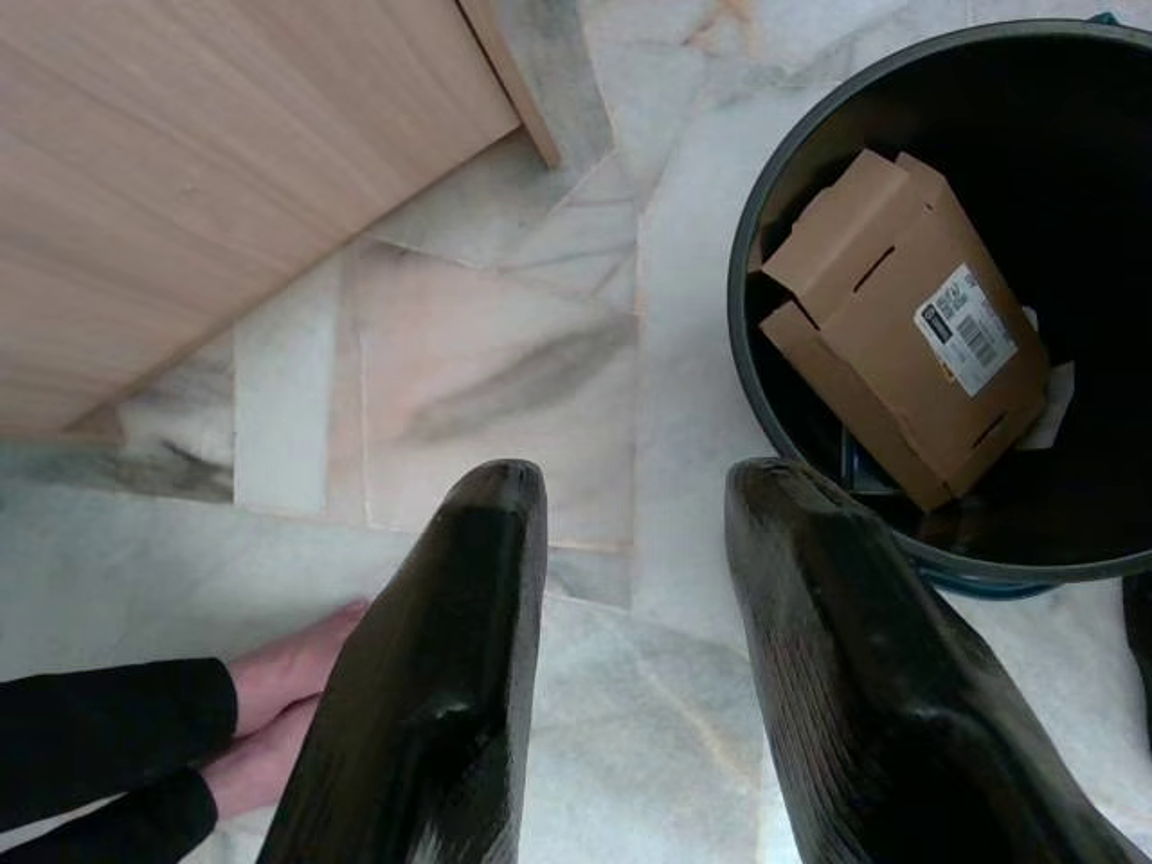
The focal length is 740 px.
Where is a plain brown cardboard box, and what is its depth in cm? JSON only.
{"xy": [908, 351], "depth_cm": 50.6}
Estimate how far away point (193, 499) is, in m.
0.805
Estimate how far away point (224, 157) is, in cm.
50.8
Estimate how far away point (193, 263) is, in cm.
60.1
